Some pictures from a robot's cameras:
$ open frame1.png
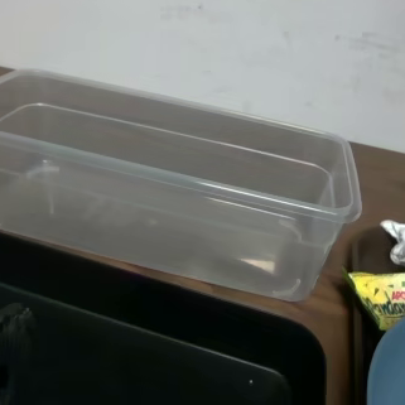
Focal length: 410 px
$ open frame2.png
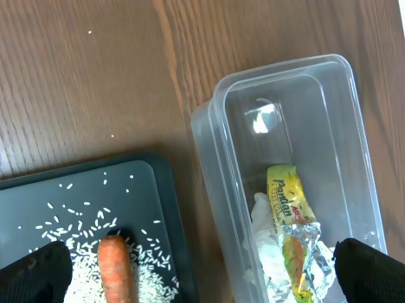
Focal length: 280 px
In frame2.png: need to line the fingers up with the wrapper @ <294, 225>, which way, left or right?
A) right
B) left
A
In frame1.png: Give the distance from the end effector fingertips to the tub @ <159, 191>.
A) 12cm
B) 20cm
B
